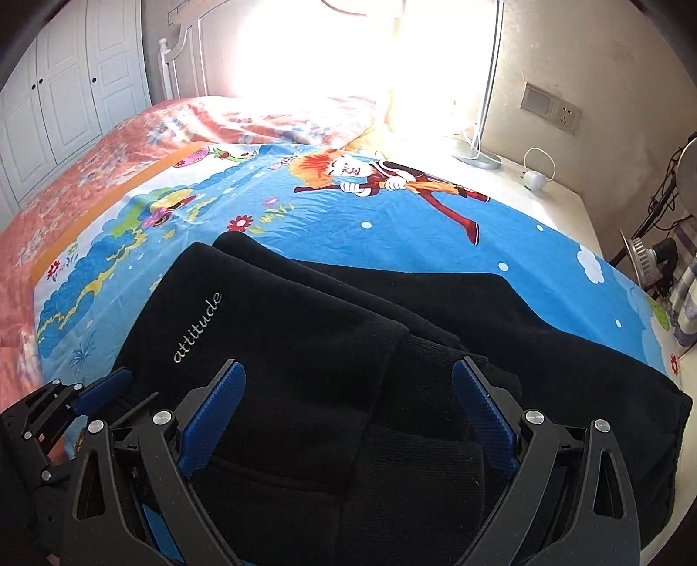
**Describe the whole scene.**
A black garment lies folded on a bright cartoon-print sheet, with black gripper fingers in the foreground. A pink floral cover lies behind it, along with a pale headboard and white cupboard doors. Bright light shines at the back of the room, and a wall socket is on the right-hand wall.

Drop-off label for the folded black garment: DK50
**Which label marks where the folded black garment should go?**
Label DK50

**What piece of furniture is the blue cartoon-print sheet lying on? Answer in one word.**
Bed

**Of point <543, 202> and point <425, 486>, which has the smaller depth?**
Closer: point <425, 486>

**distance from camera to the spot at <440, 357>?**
About 16.3 cm from the camera.

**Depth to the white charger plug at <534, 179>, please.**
The camera is 46.5 cm from the white charger plug at <534, 179>.

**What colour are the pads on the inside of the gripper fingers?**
The pads on the gripper fingers are blue.

